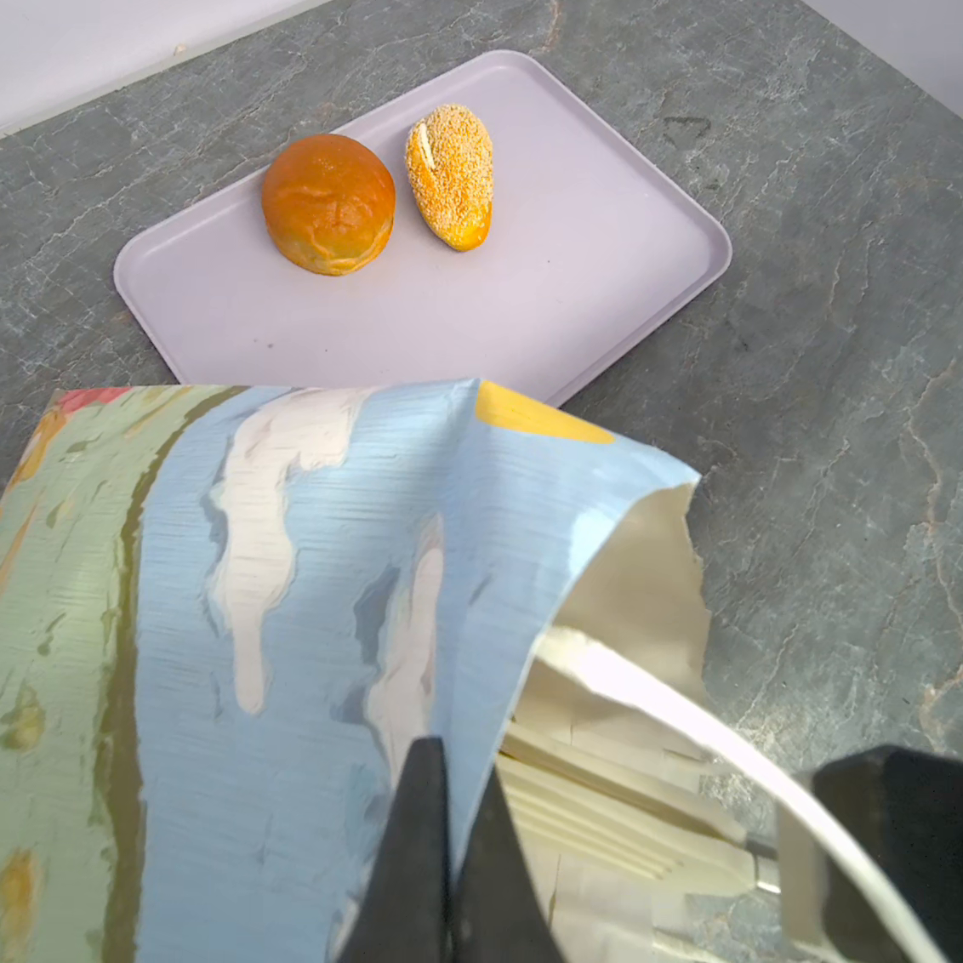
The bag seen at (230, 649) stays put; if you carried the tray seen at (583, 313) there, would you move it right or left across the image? left
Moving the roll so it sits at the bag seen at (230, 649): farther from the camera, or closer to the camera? closer
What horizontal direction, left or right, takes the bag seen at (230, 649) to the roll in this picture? right
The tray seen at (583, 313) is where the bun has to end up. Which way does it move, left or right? right
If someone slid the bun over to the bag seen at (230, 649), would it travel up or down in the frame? down
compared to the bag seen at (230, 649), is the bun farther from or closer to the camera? farther
